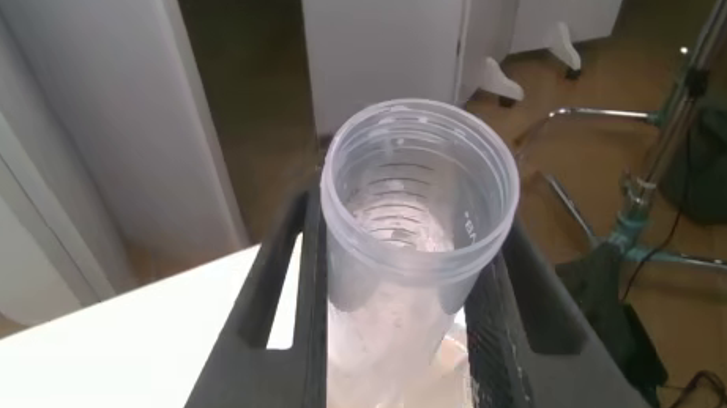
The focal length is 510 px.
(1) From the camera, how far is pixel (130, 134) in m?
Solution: 0.92
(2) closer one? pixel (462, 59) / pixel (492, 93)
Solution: pixel (462, 59)
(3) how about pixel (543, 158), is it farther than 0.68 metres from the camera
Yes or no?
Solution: Yes.
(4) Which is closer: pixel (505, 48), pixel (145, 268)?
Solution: pixel (145, 268)
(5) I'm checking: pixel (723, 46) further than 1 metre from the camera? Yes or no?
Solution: No.
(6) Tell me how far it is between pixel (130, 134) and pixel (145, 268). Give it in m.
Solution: 0.38
